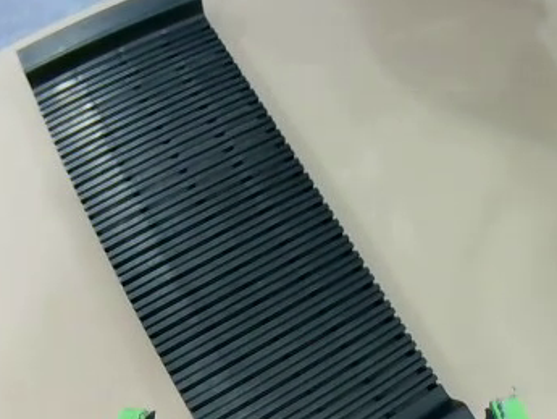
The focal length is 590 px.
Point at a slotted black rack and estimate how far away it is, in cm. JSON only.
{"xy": [322, 411], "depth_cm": 43.0}
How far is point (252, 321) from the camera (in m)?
0.44
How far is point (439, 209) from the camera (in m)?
0.52
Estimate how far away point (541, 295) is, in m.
0.51
